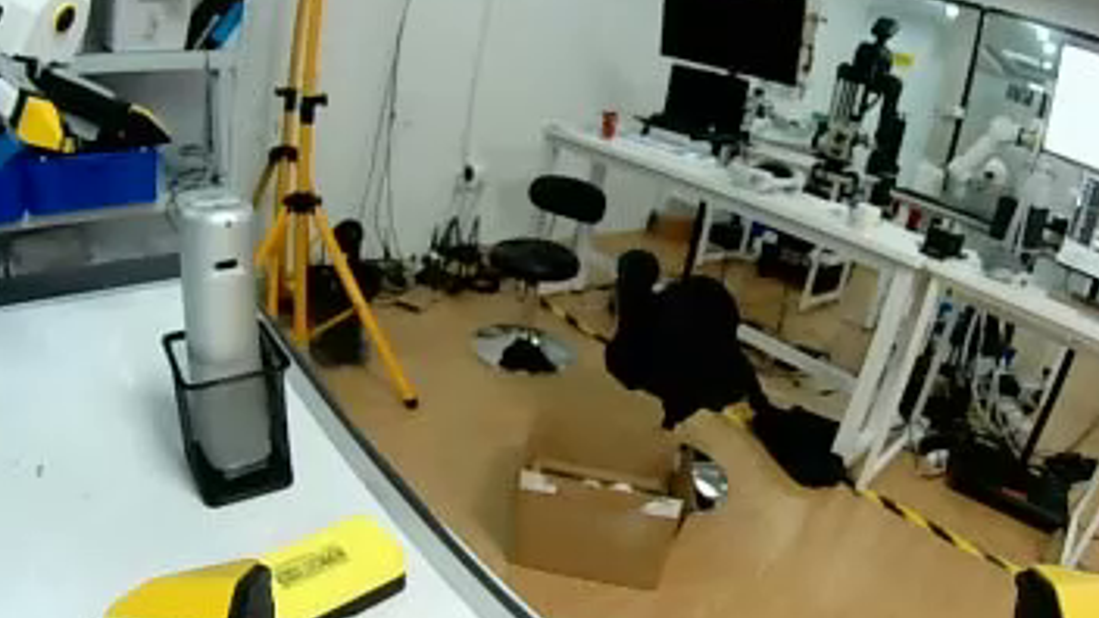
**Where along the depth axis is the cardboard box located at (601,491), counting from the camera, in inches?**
50.6

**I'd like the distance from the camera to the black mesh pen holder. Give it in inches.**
14.0

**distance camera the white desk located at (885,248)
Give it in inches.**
68.7

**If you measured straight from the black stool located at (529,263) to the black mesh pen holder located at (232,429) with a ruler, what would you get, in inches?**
70.0

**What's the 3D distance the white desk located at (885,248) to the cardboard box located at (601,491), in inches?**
40.5

